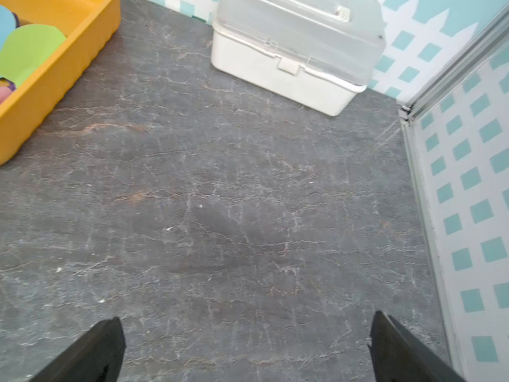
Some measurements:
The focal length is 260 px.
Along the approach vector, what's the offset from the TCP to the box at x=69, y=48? 28.0 cm
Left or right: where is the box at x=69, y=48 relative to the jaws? left
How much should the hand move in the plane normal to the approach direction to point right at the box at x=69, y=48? left 20.7 cm, then up 9.4 cm
